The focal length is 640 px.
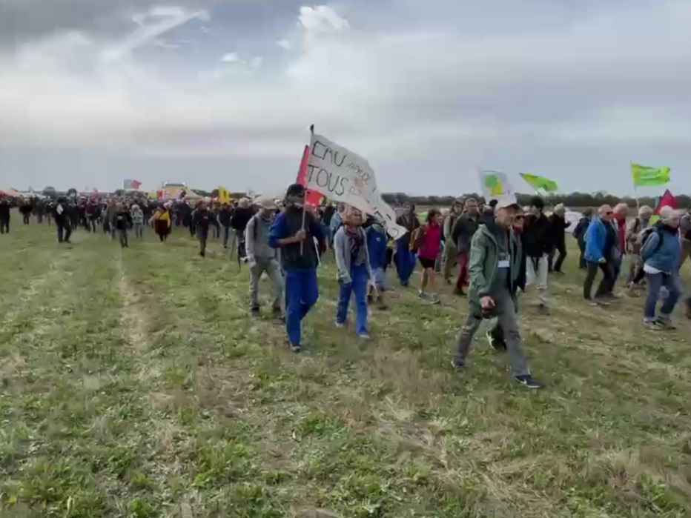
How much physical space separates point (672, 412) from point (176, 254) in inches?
633

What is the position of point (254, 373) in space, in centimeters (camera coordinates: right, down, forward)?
(-94, 119, 672)

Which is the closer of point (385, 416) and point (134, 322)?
point (385, 416)

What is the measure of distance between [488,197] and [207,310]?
20.5 feet

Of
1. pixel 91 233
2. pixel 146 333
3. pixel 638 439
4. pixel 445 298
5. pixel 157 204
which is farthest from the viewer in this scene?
pixel 157 204

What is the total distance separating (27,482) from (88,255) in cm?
1631

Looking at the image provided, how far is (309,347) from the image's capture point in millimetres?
7920

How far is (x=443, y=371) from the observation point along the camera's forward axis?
685 cm

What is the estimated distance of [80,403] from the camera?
5.68 metres

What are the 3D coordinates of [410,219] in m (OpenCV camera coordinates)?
(1.47, -0.89, 14.49)

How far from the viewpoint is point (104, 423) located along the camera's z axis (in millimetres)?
5172

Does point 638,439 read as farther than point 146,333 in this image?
No

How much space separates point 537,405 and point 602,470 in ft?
4.65

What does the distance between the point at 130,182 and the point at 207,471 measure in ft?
208

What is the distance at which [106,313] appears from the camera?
10.2 m

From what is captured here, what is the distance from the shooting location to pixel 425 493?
415 cm

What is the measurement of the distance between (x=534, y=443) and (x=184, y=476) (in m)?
2.56

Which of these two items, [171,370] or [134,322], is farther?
[134,322]

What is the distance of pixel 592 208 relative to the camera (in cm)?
1921

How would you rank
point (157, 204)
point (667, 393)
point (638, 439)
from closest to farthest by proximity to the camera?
point (638, 439) < point (667, 393) < point (157, 204)

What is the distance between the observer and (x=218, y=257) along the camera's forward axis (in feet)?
61.8

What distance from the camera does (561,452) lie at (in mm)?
4718

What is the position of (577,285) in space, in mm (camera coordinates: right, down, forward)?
(5202, 600, 14297)
